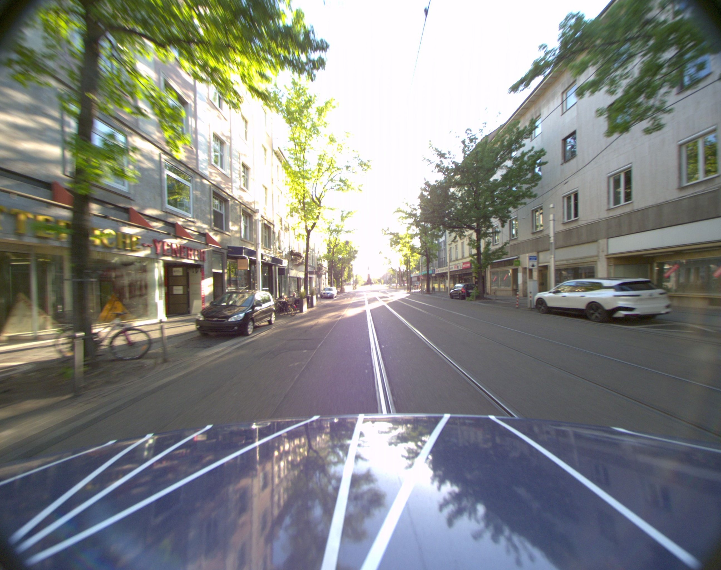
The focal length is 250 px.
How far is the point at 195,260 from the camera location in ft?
43.3

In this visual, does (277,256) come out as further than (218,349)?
Yes

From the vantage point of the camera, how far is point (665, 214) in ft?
38.7

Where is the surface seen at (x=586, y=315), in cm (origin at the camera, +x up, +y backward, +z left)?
(-112, -1019, -903)

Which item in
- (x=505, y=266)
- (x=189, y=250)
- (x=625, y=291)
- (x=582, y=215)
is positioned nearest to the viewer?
(x=625, y=291)

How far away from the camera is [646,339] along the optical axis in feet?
23.9

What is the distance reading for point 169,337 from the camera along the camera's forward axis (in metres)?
8.59

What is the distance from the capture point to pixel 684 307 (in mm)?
11694

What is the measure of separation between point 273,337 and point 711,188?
18128 millimetres

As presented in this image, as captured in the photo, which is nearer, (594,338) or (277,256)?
(594,338)

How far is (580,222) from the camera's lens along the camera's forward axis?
16.4 meters

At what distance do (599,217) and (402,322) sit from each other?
46.4 ft

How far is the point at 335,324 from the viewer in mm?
10889

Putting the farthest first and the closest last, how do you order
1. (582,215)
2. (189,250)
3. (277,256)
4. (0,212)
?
1. (277,256)
2. (582,215)
3. (189,250)
4. (0,212)

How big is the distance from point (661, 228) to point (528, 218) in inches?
394

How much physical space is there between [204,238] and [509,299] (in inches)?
892

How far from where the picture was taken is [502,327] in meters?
9.39

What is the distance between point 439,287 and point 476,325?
1565 inches

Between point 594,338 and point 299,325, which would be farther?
point 299,325

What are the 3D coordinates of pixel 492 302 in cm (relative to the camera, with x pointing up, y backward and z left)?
(-115, -2030, -1049)

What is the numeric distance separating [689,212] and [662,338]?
7.85m

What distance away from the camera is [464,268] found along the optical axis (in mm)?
30776

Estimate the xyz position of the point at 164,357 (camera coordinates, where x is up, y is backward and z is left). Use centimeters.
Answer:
(-170, -621, 485)
